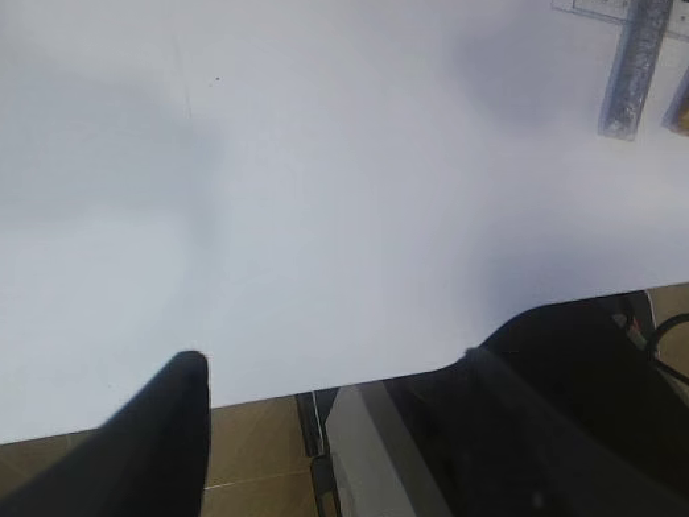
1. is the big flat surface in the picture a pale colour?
yes, it's a pale whitish surface.
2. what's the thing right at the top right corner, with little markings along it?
a ruler
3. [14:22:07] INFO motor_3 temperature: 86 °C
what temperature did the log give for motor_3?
the log gave 86 °C for motor_3.
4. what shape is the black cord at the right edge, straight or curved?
curved
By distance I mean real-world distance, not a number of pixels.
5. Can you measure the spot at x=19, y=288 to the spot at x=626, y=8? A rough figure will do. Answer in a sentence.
The estimated distance from the spot at x=626, y=8 to the spot at x=19, y=288 is 0.33 m.
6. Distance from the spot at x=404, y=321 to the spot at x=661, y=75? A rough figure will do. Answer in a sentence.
Measured in 3D, the distance from the spot at x=661, y=75 to the spot at x=404, y=321 is 0.18 m.
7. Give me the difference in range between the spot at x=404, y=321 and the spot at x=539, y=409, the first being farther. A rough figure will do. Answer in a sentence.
Relative to the camera, the spot at x=404, y=321 is deeper than the spot at x=539, y=409 by 0.24 m.
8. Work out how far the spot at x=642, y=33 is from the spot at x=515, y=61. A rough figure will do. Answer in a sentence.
The distance from the spot at x=642, y=33 to the spot at x=515, y=61 is 0.06 m.
